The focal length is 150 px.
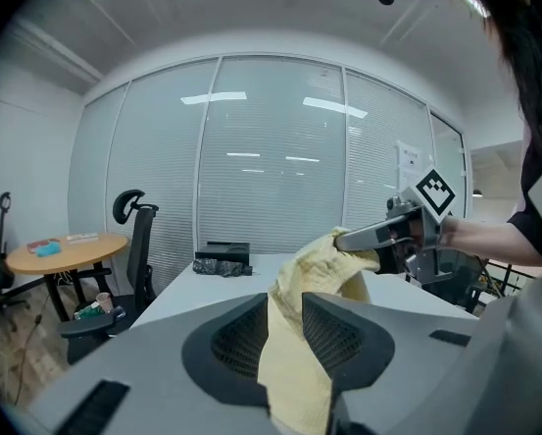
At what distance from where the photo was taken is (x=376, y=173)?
97.7 cm

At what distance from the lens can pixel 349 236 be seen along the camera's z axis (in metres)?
0.184

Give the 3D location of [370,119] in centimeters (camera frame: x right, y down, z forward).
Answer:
(80.9, -83.0, 94.5)

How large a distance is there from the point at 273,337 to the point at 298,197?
848 millimetres

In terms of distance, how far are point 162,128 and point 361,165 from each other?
5.264ft

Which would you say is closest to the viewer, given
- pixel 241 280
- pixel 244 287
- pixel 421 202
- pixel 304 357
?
pixel 421 202

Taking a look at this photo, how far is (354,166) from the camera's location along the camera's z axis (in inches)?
38.40

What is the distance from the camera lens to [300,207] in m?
1.001

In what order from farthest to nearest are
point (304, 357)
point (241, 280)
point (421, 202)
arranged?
point (241, 280)
point (304, 357)
point (421, 202)

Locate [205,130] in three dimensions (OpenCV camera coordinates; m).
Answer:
(-0.493, -0.645, 0.978)

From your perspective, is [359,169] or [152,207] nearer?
[152,207]

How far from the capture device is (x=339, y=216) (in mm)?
1000

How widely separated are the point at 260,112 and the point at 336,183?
759mm

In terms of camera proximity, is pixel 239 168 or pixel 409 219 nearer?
pixel 409 219

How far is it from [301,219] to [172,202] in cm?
95.6

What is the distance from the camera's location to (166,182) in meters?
1.008

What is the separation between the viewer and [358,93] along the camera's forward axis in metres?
0.929

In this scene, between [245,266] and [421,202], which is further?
[245,266]

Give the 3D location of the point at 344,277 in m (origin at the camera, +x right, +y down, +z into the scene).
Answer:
(0.087, 0.072, 0.157)

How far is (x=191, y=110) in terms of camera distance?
96.5 centimetres

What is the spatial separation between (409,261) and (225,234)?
3.332ft

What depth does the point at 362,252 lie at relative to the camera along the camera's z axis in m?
0.180

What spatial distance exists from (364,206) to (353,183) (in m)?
0.200
